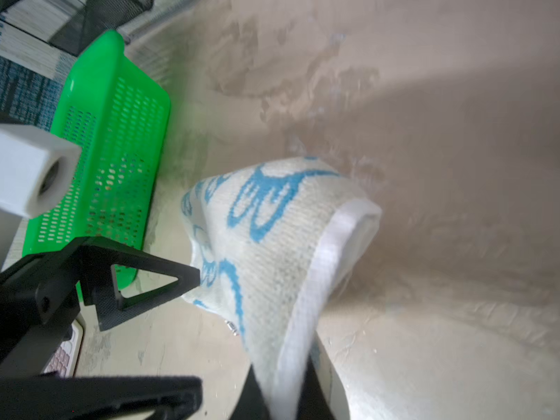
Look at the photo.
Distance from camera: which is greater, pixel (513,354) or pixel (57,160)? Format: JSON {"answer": "pixel (513,354)"}
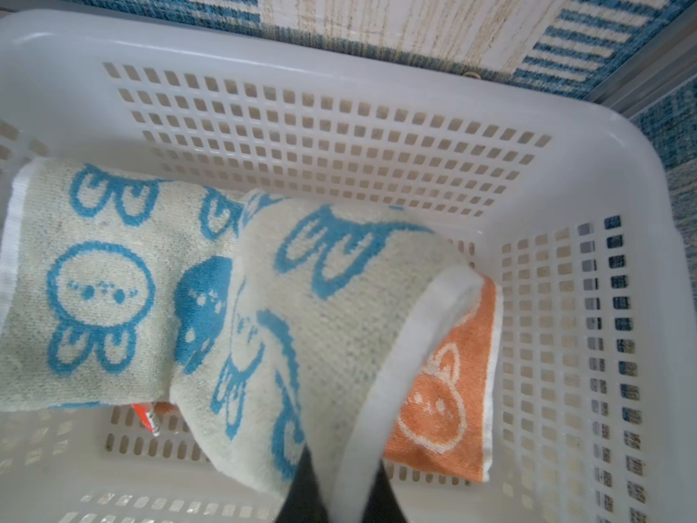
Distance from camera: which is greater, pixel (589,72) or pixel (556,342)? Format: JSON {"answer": "pixel (589,72)"}
